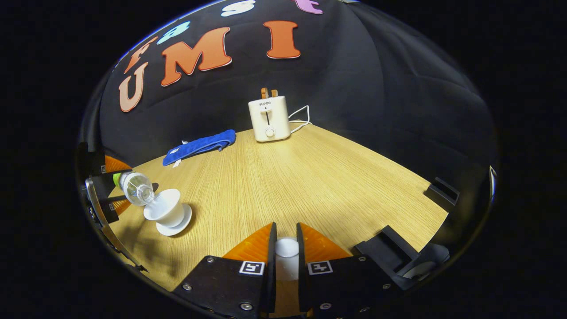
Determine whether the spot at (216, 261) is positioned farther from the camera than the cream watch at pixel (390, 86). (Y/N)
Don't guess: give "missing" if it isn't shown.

missing

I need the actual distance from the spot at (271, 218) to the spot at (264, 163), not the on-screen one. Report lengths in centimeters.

19.6

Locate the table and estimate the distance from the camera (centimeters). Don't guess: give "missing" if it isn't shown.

(310, 177), 27.4 centimetres

